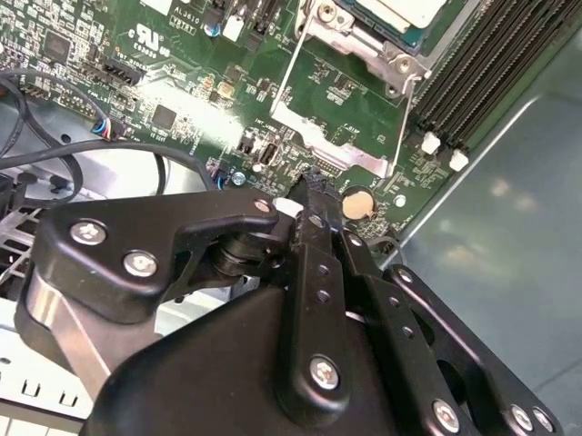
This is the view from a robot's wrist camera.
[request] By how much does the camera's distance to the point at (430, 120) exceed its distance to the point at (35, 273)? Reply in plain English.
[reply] 12.7 cm.
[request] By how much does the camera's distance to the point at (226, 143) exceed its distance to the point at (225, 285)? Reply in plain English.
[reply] 9.6 cm.
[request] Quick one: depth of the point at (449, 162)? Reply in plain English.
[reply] 19.8 cm from the camera.
